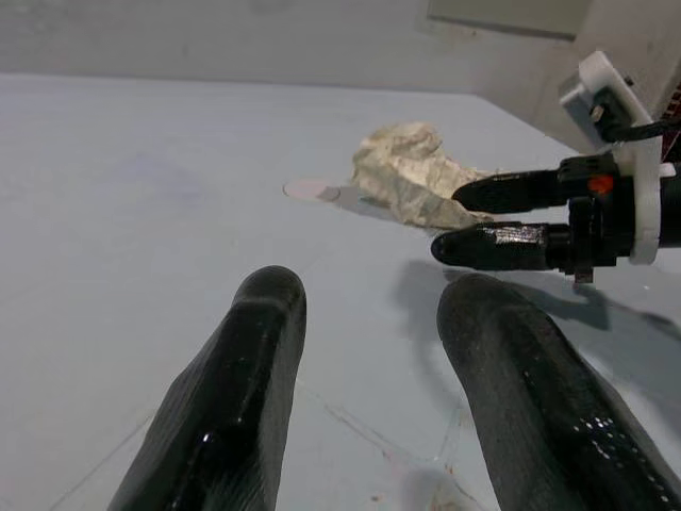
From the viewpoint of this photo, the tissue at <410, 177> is 33.9 cm away.
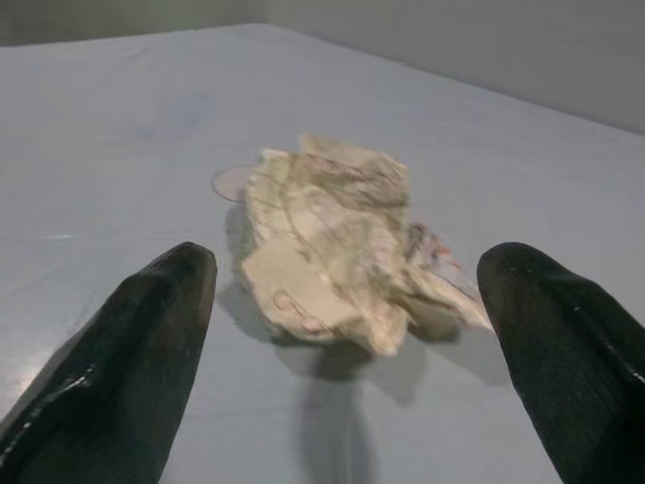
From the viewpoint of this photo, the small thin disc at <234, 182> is 28.1 cm away.
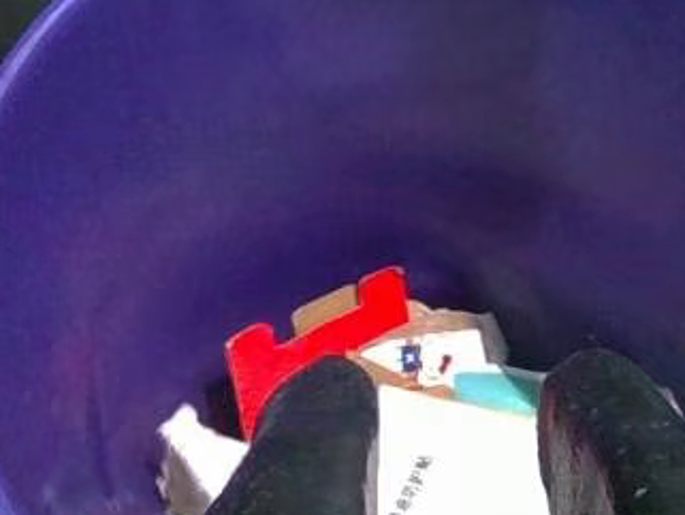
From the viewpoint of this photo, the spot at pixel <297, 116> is 33.5 cm away.
